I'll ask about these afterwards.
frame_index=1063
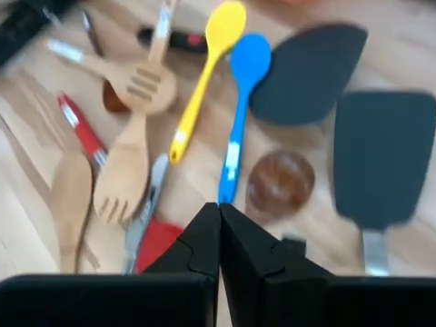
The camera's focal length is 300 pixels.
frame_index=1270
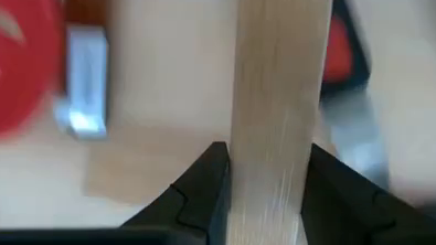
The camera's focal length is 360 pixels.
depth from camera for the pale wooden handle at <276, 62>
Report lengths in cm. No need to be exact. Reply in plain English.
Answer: 8 cm or so.
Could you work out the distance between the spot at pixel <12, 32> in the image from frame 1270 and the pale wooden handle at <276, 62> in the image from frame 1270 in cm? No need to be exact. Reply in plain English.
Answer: Straight line: 9 cm.
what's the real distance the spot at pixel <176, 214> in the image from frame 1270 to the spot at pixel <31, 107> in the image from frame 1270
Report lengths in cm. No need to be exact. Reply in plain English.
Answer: Roughly 5 cm in a straight line.
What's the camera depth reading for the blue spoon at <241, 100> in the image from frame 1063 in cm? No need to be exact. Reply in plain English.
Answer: 33 cm, roughly.
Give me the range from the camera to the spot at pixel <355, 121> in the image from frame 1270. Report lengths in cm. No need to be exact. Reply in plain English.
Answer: Its depth is about 15 cm.
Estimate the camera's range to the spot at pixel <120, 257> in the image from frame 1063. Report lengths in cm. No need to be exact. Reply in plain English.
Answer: About 31 cm from the camera.
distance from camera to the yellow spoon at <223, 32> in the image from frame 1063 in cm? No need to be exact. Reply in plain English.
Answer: Maybe 34 cm.
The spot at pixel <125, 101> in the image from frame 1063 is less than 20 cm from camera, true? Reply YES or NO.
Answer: NO
